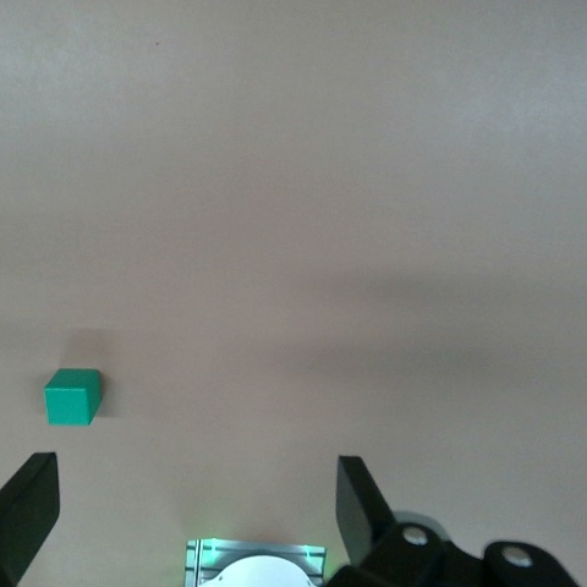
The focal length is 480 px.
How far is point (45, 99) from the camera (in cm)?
48.5
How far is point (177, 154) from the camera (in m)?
0.50
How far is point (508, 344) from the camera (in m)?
0.57
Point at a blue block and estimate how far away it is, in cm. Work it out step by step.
Pixel: (72, 394)
Edge pixels: (44, 397), (100, 397)
Apparent size = 100 - 44 = 56 px
Physical size ~ 6.5 cm
Distance from the camera = focal length * physical size / apparent size = 480 * 6.5 / 56 = 55.7 cm
